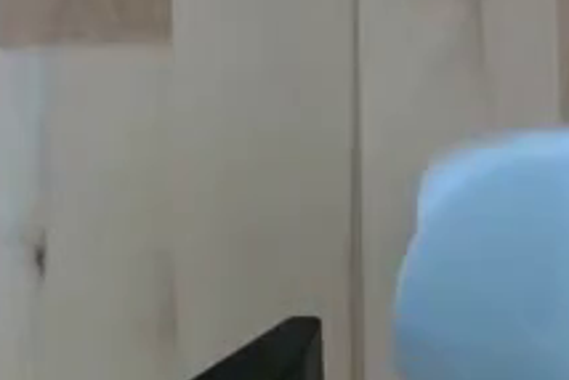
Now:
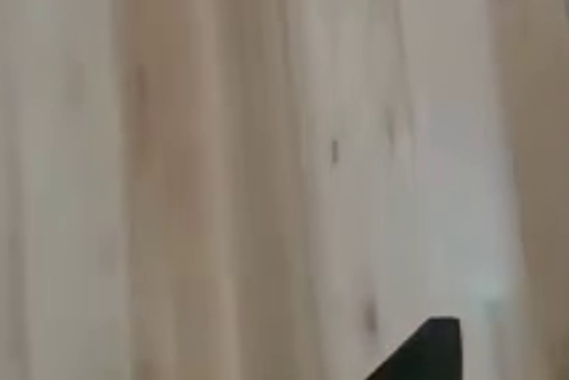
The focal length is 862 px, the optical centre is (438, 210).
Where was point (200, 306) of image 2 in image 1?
out of view
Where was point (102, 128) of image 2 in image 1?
[519, 113]
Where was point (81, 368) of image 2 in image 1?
out of view
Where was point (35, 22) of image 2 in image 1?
out of view
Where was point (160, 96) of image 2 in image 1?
out of view
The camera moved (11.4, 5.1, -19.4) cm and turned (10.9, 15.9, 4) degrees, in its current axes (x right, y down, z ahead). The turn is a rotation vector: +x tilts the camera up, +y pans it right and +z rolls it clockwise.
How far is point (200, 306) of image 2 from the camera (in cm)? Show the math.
In image 1: out of view, so can't triangulate
Estimated depth ≈ 37.0 cm
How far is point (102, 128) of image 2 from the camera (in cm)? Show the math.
In image 1: (519, 113)
Lens distortion: small
Corrected for the turn = (519, 113) rotated by (-10.9, -15.9, -4) degrees = (276, 281)
Disparity in x = 276 - 102 = 174 px
Pixels from centre = 276 - 438 = -162 px
Depth = (focal length * move right - pixels from centre * move ahead) / disparity = (862 * 11.4 - (-162) * (-19.4)) / 174 = (9826.8 - 3142.8) / 174 = 6684 / 174 = 38.4 cm
